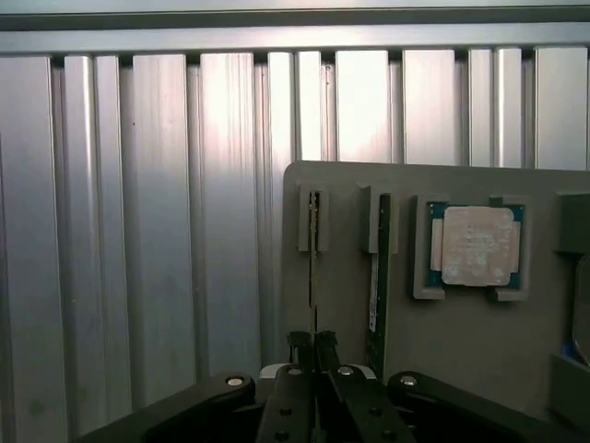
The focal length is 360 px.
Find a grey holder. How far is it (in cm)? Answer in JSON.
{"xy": [461, 351], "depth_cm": 21.0}
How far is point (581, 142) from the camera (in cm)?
21.5
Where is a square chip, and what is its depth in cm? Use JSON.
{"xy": [477, 245], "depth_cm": 19.5}
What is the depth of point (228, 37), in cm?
21.2
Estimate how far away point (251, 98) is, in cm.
21.4
